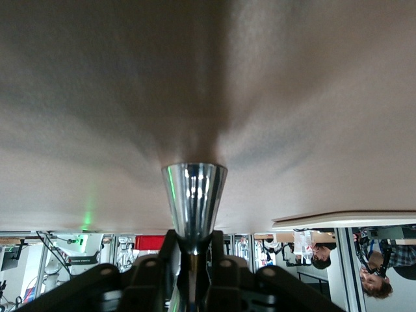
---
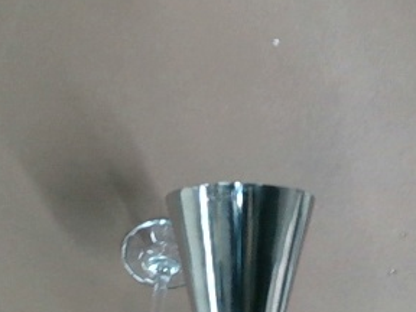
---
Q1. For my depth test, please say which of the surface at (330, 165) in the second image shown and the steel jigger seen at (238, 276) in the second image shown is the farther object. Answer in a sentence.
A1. The surface at (330, 165) in the second image shown, it's more distant.

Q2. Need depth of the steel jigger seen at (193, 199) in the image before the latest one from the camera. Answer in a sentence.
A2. I'd estimate 134 millimeters.

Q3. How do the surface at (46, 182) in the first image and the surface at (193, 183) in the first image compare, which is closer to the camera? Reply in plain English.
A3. The surface at (193, 183) in the first image, by the look of it.

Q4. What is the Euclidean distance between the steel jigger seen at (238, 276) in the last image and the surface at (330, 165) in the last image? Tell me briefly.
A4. Roughly 283 millimeters in a straight line.

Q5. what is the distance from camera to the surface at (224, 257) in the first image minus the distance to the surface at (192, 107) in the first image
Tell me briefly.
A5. Looks like 46 millimeters.

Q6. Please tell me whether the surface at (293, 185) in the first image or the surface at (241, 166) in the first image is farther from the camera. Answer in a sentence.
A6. I'd go with the surface at (293, 185) in the first image.

